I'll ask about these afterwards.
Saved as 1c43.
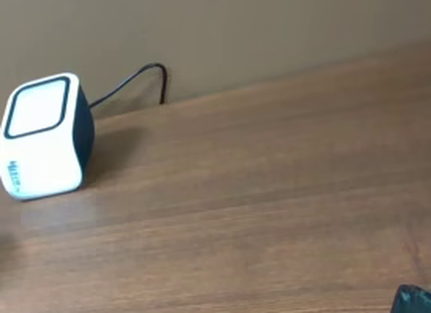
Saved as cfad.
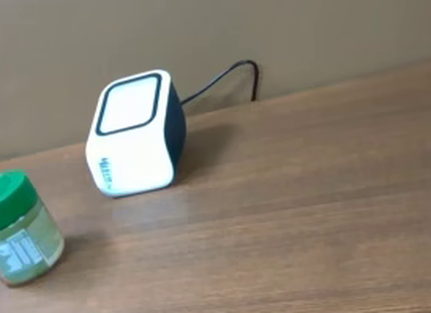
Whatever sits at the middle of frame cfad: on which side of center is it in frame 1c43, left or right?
left
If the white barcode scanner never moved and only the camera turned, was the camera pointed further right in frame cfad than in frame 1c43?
no
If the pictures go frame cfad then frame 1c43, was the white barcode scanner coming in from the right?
yes
